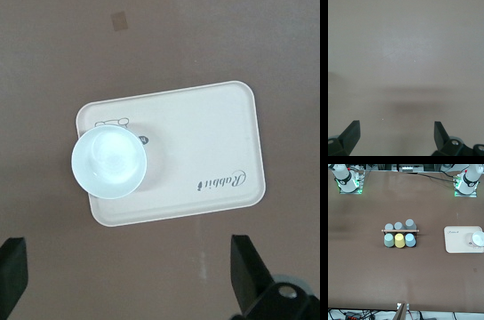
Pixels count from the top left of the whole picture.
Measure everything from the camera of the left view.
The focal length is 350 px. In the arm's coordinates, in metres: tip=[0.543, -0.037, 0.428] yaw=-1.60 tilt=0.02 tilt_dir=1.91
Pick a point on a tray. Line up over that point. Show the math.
Tray: pixel (211, 136)
Spot straight below the gripper: (152, 124)
Error right in the picture ≈ 0.103 m
Error up in the picture ≈ -0.022 m
Picture right, in the arm's axes = (cos(yaw), sin(yaw)) = (cos(-1.60), sin(-1.60)) = (-0.029, -1.000)
Picture up, in the arm's axes = (-sin(yaw), cos(yaw)) = (1.000, -0.029)
Move = error right × picture right + error up × picture up = 0.103 × (-0.029, -1.000) + (-0.022) × (1.000, -0.029) = (-0.025, -0.102) m
New position = tip + move = (0.543, -0.037) + (-0.025, -0.102) = (0.518, -0.139) m
Distance to move = √((-0.025)² + (-0.102)²) = 0.105 m
Lined up to begin with (within 0.02 m)? 0.105 ≥ 0.02, so no
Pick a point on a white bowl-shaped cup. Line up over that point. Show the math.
White bowl-shaped cup: pixel (109, 162)
Spot straight below the gripper: (152, 124)
Error right in the picture ≈ -0.073 m
Error up in the picture ≈ -0.063 m
Picture right, in the arm's axes = (cos(yaw), sin(yaw)) = (cos(-1.60), sin(-1.60)) = (-0.029, -1.000)
Picture up, in the arm's axes = (-sin(yaw), cos(yaw)) = (1.000, -0.029)
Move = error right × picture right + error up × picture up = -0.073 × (-0.029, -1.000) + (-0.063) × (1.000, -0.029) = (-0.061, 0.075) m
New position = tip + move = (0.543, -0.037) + (-0.061, 0.075) = (0.482, 0.038) m
Distance to move = √((-0.061)² + 0.075²) = 0.097 m
Lined up to begin with (within 0.02 m)? 0.097 ≥ 0.02, so no
